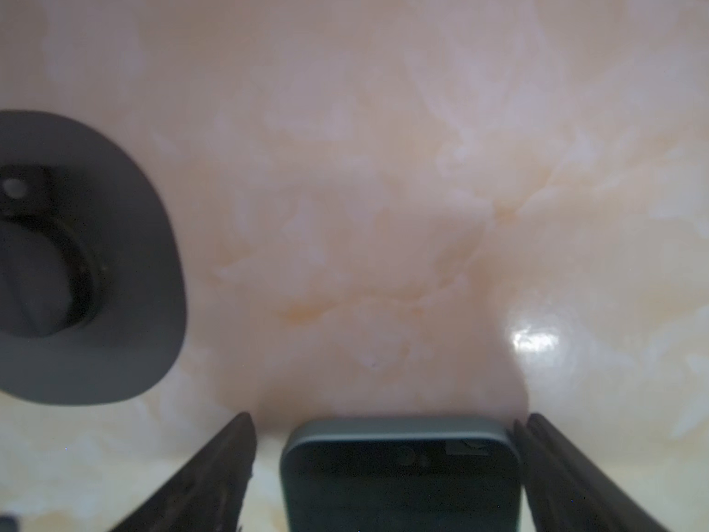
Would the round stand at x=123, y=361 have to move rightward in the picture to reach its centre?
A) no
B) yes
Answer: B
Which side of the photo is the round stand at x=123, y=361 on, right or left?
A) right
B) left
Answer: B
